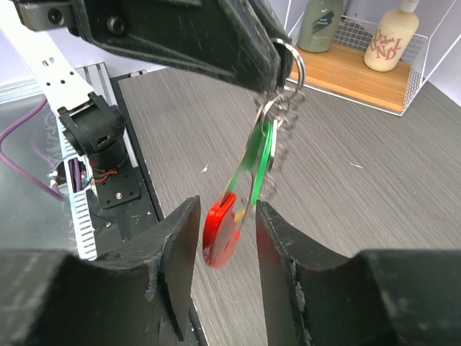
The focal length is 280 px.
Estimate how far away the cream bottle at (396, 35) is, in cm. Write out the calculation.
True size ≈ 7.6 cm
Endpoints: (378, 25), (408, 42)
Size in the image = sqrt((408 - 378)^2 + (42 - 25)^2) = 34 px
Depth = focal length * true size / size in the image = 280 * 7.6 / 34 = 62.6 cm
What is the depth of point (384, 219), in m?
0.481
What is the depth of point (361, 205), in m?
0.495
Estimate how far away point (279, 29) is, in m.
0.101
